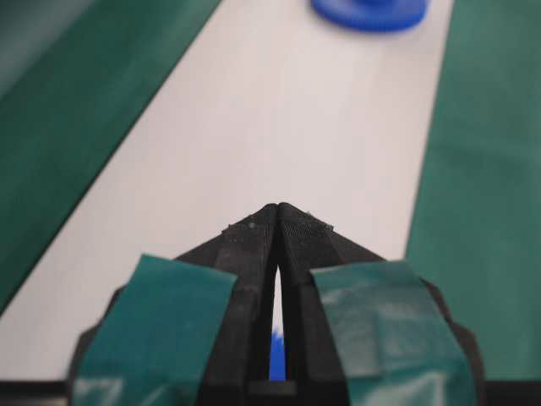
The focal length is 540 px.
point (502, 102) depth beyond point (141, 188): 7.8 cm
range to point (258, 91): 41.9 cm
point (482, 53) vs point (103, 246) nearer camera: point (103, 246)
point (211, 215) range from camera: 33.7 cm
